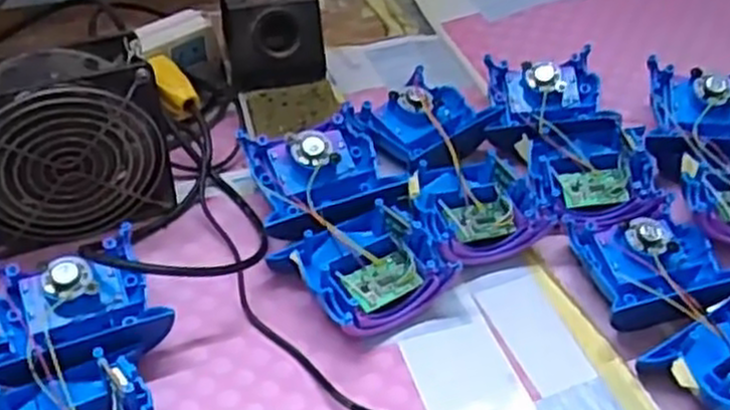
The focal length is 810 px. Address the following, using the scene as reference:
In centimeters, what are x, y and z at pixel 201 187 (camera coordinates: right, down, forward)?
(-11.1, -1.2, 54.8)

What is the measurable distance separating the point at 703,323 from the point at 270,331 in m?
0.251

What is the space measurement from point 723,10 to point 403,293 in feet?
1.485

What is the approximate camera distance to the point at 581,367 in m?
0.466

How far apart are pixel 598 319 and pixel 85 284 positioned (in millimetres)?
301

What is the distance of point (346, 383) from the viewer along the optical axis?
0.448 meters

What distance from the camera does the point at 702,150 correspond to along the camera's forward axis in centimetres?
53.0

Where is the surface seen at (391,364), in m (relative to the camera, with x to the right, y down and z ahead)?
(0.015, 0.092, 0.464)

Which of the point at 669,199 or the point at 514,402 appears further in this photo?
the point at 669,199

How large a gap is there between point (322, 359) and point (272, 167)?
0.455ft

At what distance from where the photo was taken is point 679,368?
0.433 metres

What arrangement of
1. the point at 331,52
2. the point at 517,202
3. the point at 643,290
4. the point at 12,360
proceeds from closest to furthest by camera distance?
the point at 12,360, the point at 643,290, the point at 517,202, the point at 331,52

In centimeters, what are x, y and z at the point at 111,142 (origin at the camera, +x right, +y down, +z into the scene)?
(-15.1, -3.7, 48.4)

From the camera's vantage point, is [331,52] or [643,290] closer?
[643,290]

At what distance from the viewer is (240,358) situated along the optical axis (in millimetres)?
462

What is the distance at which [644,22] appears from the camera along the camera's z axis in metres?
0.707

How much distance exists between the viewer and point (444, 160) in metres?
0.550

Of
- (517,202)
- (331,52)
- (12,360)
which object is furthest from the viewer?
(331,52)

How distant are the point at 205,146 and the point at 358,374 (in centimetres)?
20.8

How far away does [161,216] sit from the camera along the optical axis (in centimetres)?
53.9

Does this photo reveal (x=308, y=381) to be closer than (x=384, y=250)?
Yes

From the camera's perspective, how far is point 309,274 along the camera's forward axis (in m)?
0.468

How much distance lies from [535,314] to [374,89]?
0.794 ft
